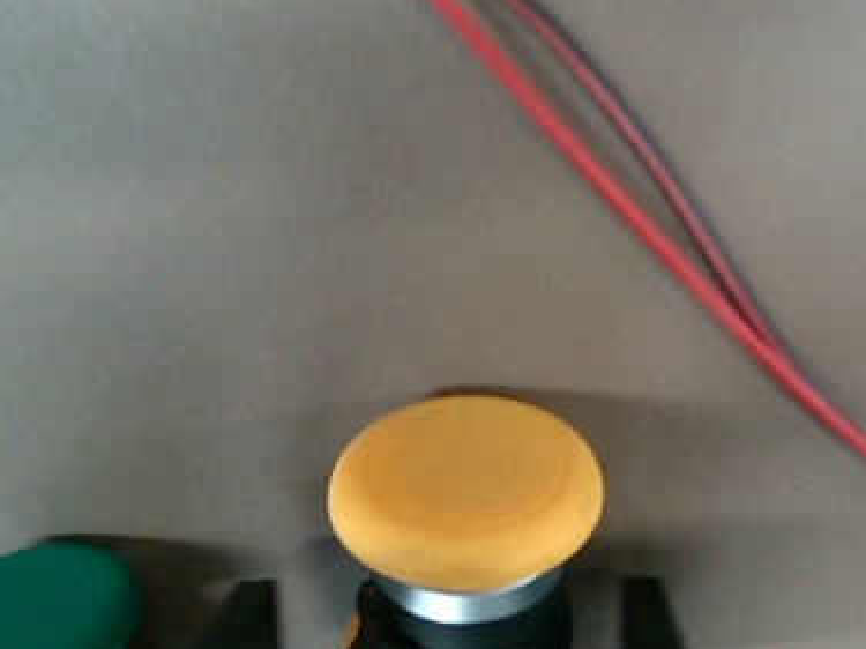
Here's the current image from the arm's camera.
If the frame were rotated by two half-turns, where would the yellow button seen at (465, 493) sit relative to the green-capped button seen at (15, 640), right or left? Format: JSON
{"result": "right"}
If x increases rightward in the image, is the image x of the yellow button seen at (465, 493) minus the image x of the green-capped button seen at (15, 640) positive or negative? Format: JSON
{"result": "positive"}
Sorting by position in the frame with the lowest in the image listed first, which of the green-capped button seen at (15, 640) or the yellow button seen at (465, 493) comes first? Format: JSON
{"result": "the green-capped button"}
